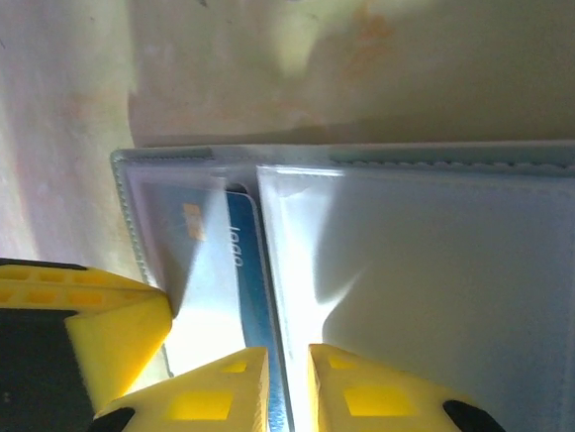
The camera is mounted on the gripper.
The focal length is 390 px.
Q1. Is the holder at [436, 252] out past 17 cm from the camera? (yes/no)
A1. no

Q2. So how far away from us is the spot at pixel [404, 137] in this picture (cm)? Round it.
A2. 7 cm

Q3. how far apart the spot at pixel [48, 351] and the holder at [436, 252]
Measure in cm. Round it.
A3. 10 cm

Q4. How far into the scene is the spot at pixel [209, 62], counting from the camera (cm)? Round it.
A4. 10 cm

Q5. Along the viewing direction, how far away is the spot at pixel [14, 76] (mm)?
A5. 219 mm

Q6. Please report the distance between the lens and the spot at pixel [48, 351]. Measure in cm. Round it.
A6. 10 cm

